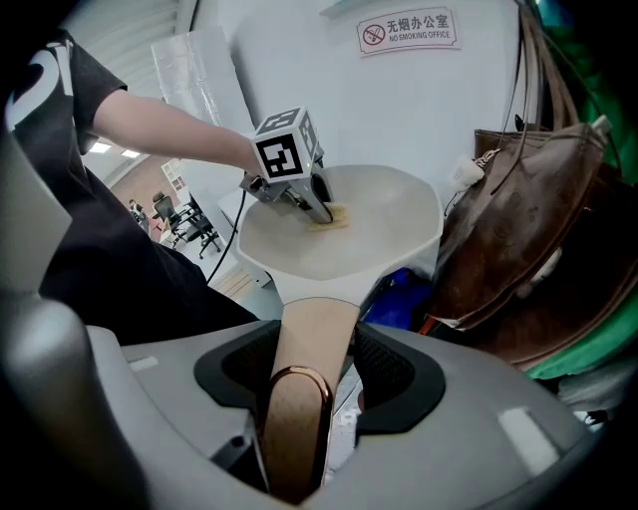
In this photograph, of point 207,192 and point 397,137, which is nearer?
point 397,137

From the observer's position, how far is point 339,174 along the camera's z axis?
0.314 meters

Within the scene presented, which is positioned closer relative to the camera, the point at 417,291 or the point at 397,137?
the point at 397,137

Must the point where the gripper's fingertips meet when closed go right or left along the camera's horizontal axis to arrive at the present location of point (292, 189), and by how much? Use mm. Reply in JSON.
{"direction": "left", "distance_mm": 34}

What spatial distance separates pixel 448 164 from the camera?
0.282 m

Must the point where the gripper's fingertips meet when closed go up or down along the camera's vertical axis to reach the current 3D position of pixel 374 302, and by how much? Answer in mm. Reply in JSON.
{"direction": "down", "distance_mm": 174}

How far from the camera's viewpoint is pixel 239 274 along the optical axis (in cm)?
147.6

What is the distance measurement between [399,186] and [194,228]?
2.371m

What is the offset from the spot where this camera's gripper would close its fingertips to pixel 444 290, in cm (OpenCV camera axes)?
(18.6, 0.6, 7.0)

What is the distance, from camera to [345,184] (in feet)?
1.038

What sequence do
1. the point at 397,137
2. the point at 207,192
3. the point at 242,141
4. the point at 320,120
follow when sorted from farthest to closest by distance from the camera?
the point at 207,192, the point at 320,120, the point at 397,137, the point at 242,141

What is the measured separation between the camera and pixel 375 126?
1.166 feet

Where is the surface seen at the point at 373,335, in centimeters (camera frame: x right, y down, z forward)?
(3.2, 5.1, 7.9)

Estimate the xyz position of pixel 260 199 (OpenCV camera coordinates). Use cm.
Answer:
(-10.8, -9.1, 25.5)

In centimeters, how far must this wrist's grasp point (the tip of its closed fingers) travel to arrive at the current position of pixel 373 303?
58.2

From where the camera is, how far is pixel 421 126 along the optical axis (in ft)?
0.889

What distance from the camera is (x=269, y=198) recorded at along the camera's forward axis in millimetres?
249

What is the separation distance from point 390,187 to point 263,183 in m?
0.236

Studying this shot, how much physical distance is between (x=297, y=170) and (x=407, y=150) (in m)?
0.365

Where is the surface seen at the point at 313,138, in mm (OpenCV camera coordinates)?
(-9, -153, 180)

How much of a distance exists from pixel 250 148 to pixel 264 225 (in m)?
0.126

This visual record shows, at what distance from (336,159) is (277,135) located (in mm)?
453

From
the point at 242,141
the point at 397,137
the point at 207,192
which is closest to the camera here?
the point at 242,141

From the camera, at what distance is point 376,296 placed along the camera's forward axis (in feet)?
2.018

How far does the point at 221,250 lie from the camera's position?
186.3 centimetres

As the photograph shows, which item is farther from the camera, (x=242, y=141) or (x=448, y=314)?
(x=242, y=141)

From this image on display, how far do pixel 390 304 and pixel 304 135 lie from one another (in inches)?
23.92
